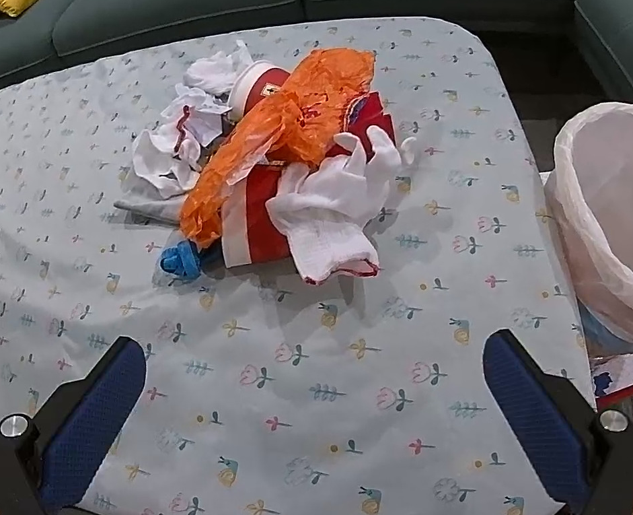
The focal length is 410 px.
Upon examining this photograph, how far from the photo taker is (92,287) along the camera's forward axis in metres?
0.340

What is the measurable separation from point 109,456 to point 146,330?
0.356 feet

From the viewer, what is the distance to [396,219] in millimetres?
335

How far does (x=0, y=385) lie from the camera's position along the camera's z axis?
11.68 inches

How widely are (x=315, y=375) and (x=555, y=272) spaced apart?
0.201 m

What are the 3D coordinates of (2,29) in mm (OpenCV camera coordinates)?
(-994, -681, 871)

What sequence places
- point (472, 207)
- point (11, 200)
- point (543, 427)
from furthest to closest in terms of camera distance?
1. point (11, 200)
2. point (472, 207)
3. point (543, 427)

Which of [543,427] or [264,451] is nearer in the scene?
[543,427]

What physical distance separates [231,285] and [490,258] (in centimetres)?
20.5

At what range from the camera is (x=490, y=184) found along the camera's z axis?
1.109 ft

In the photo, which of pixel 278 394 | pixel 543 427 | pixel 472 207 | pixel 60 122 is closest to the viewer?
pixel 543 427

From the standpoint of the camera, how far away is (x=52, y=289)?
1.130ft

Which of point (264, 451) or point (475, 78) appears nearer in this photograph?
point (264, 451)

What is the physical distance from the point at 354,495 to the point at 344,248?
0.171 m

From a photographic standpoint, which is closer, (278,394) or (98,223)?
(278,394)

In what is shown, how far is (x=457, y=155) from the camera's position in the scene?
359 millimetres

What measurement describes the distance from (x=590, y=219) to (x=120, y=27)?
41.48 inches

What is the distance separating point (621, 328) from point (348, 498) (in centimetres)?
24.9

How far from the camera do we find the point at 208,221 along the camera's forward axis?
30.3 centimetres

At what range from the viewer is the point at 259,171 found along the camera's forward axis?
0.321 metres

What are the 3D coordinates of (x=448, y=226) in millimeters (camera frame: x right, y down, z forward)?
(107, -24, 325)

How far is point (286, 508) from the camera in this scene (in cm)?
23.8

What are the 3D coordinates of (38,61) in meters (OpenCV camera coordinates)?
(-0.794, -0.533, 0.884)
